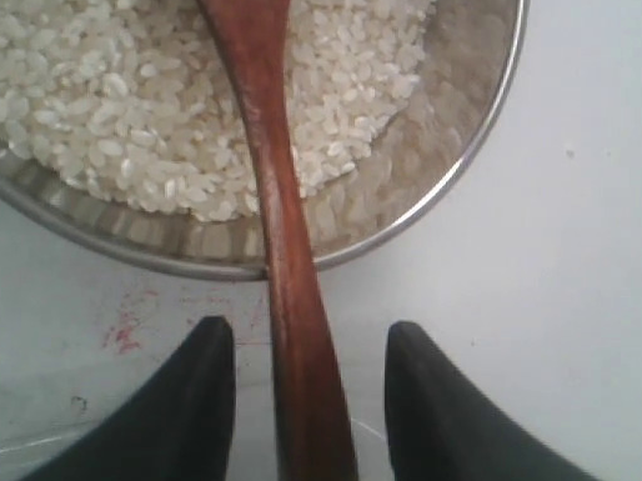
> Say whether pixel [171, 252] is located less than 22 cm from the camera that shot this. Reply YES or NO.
YES
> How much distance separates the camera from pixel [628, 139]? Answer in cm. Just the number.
29.3
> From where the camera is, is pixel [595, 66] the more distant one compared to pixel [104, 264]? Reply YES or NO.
YES
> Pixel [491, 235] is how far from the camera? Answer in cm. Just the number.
25.2
